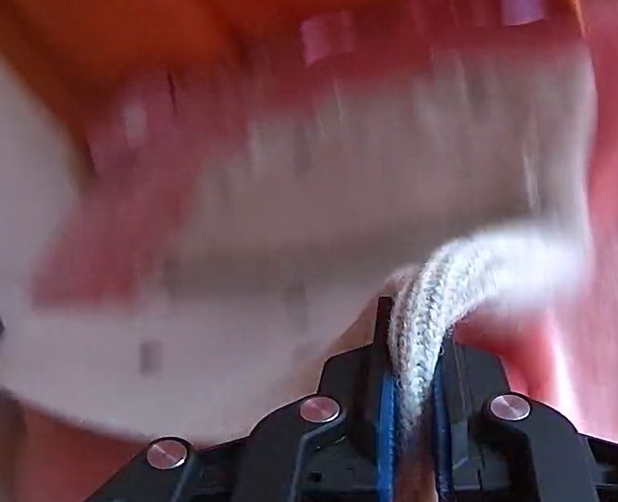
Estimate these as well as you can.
<question>Work out how far the spot at [617, 195] is from the camera's viewpoint. Round it. Tell me briefly.</question>
<answer>Around 33 centimeters.</answer>
<question>How much further from the camera does the spot at [83, 200] appear to be than the spot at [165, 42]? Round it. Tell me briefly.</question>
<answer>By about 19 centimeters.</answer>
<question>Please tell me whether the spot at [335, 13] or the spot at [581, 299] is farther from the camera. Answer in a sentence.</question>
<answer>The spot at [335, 13] is farther.</answer>
<question>Depth of the spot at [380, 28] from the viewer? Round it. Answer in a sentence.</question>
<answer>The camera is 69 centimeters from the spot at [380, 28].</answer>
